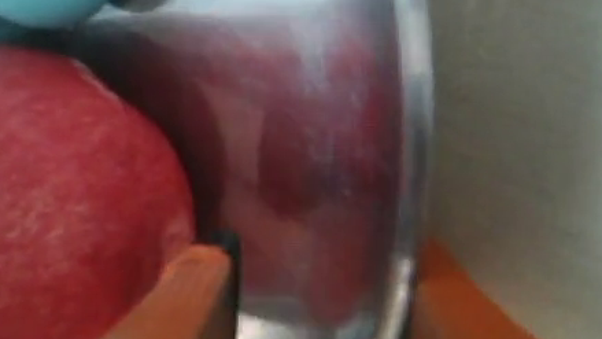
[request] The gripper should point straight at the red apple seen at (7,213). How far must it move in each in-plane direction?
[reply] Left 4.8 cm, then up 1.8 cm.
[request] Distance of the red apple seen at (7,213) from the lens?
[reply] Roughly 10.6 cm.
